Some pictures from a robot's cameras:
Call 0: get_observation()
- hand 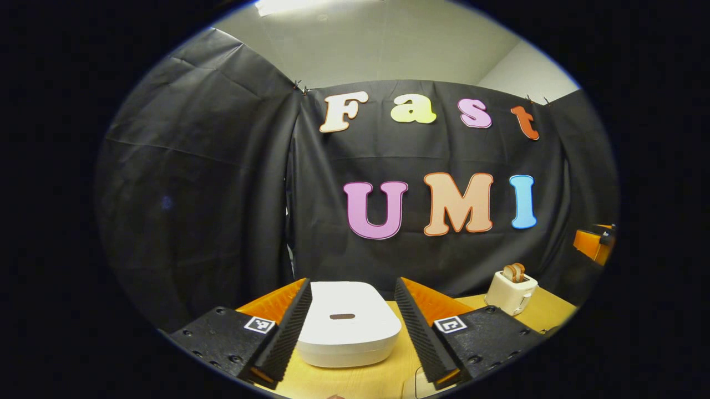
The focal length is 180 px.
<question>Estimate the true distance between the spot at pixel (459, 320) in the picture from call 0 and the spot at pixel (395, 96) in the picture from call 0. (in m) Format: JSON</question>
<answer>{"result_m": 1.05}</answer>
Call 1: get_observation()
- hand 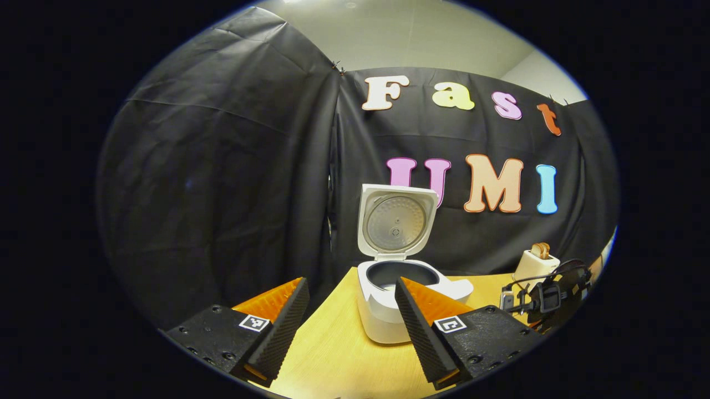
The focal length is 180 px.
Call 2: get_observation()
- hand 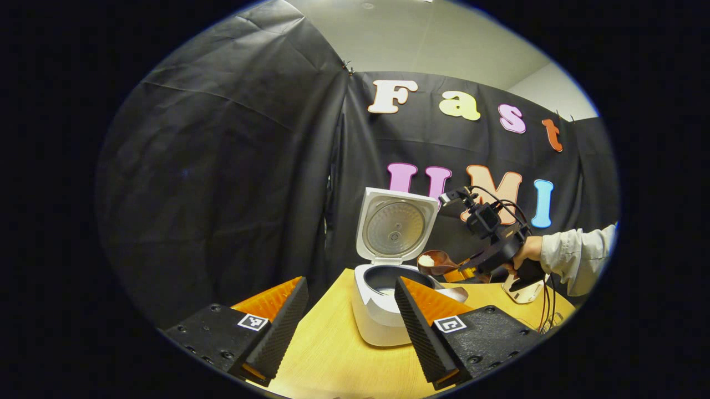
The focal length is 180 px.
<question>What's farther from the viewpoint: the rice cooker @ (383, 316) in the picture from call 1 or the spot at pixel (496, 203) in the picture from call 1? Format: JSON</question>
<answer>{"result": "spot at pixel (496, 203) in the picture from call 1"}</answer>
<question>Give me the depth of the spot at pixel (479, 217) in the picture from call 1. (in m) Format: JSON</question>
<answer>{"result_m": 0.71}</answer>
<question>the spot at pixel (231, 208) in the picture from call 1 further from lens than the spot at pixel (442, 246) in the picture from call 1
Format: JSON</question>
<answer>{"result": false}</answer>
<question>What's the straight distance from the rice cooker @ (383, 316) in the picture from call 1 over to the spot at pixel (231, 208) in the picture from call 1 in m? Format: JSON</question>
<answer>{"result_m": 0.46}</answer>
